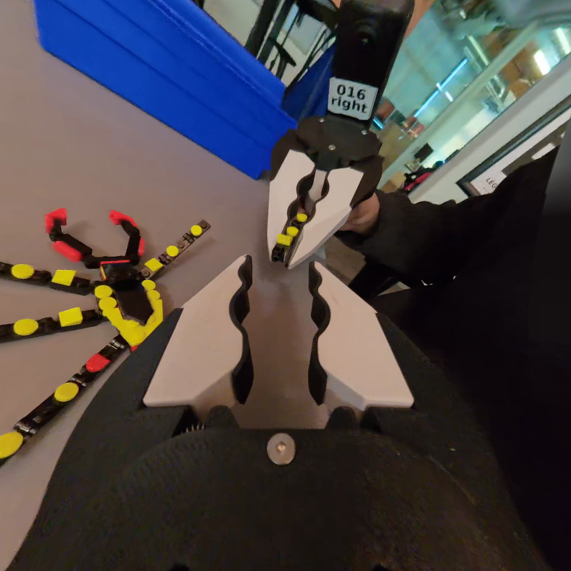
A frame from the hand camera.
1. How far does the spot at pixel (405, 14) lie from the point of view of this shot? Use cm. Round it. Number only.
14
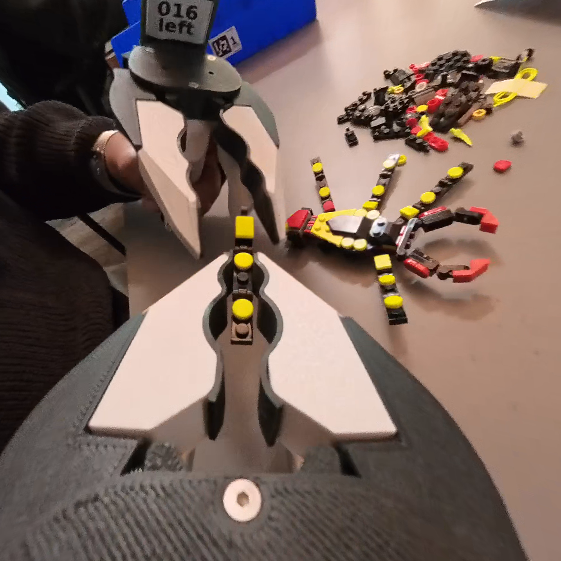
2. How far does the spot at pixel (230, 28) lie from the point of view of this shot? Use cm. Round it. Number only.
43
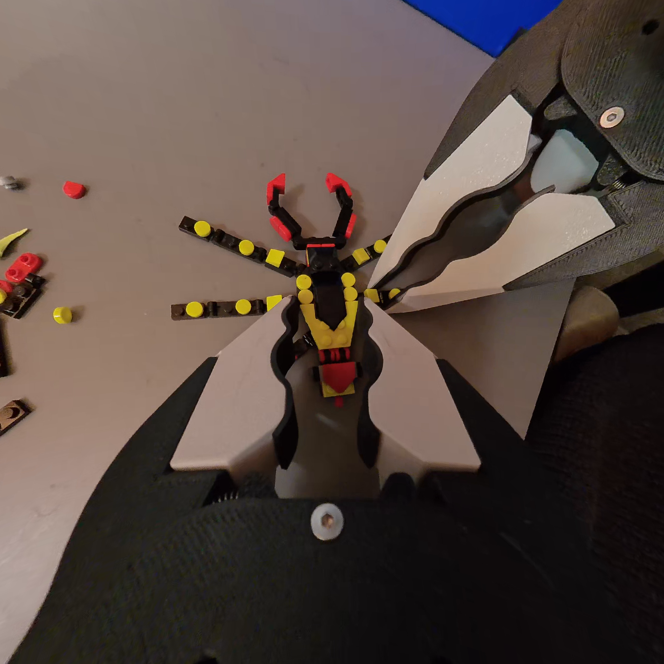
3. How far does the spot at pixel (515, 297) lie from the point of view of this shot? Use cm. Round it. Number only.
20
